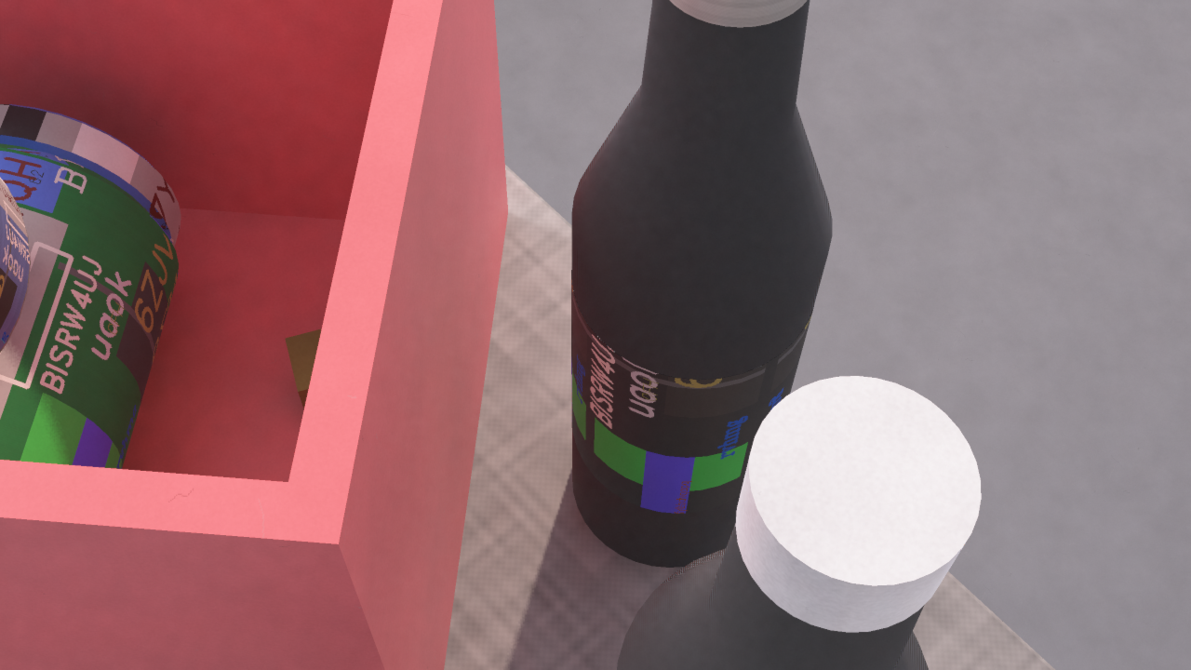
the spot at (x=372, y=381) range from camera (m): 0.256
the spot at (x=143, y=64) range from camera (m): 0.418
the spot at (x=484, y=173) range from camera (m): 0.407
